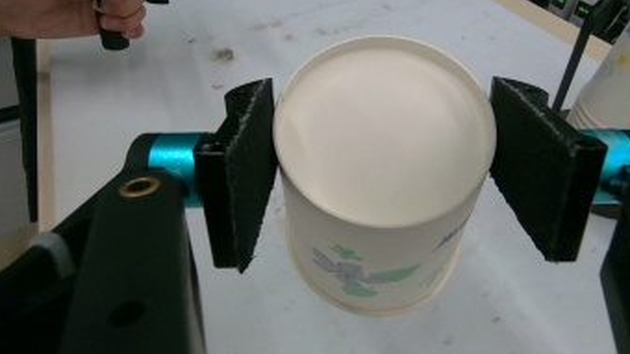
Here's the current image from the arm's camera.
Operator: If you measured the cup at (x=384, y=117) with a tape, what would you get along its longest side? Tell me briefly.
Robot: Around 3.2 inches long.
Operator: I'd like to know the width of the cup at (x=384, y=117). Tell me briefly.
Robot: Around 1.8 inches, I'd say.
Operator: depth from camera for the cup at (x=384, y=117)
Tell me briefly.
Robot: The cup at (x=384, y=117) sits about 3.8 inches away.
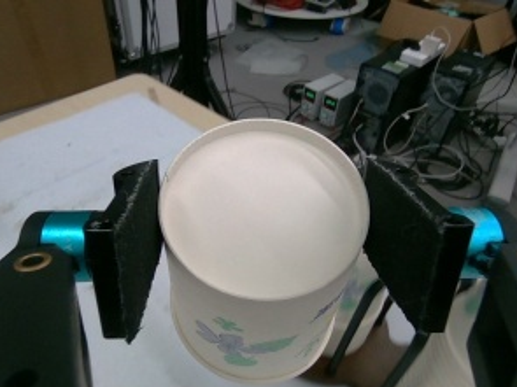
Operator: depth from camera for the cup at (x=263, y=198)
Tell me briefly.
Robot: The cup at (x=263, y=198) sits about 3.9 inches away.
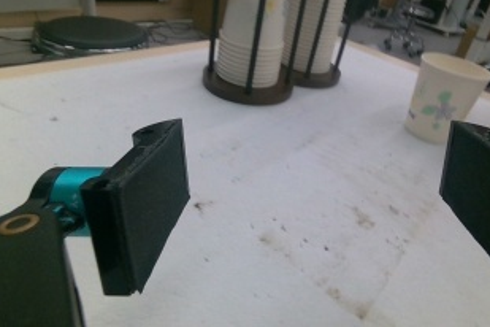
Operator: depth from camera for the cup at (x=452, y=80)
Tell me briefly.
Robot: The cup at (x=452, y=80) sits about 13.0 inches away.
